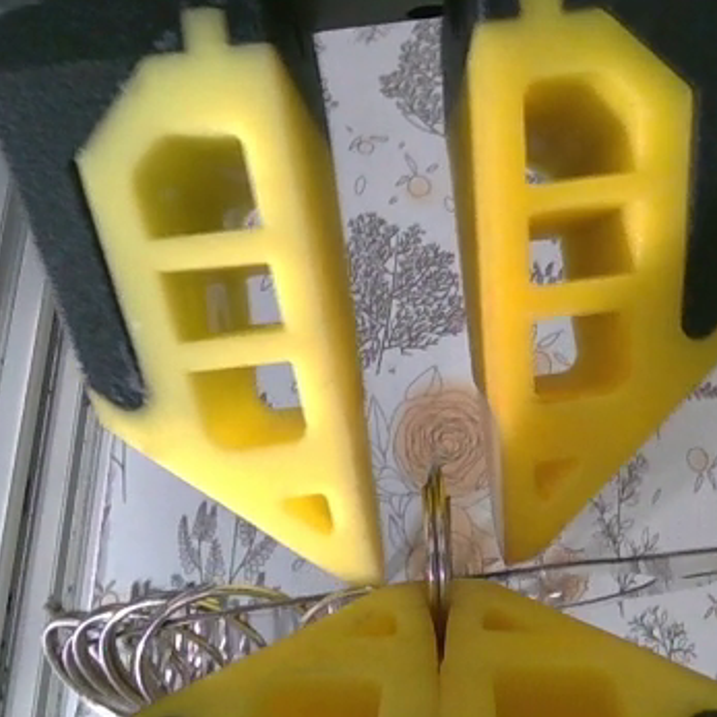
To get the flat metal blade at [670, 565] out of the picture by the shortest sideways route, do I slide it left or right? Right
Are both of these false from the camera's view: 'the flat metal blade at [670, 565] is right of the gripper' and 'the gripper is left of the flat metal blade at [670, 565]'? No
